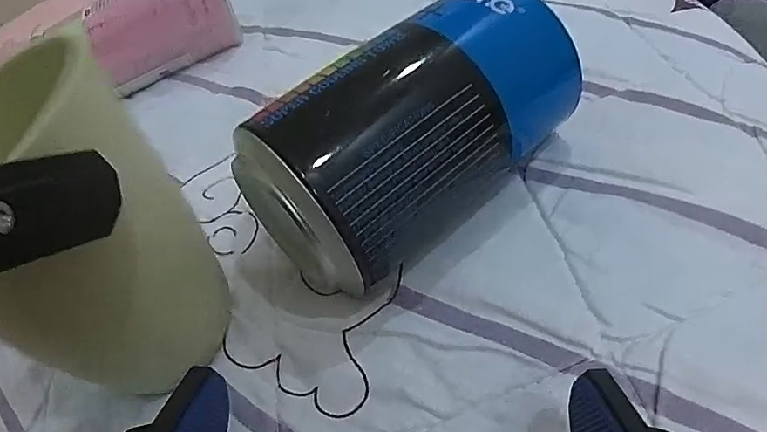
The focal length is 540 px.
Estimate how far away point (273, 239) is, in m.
0.20
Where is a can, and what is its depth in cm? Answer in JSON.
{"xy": [383, 148], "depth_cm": 14.2}
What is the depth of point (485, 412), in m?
0.14
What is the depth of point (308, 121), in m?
0.14
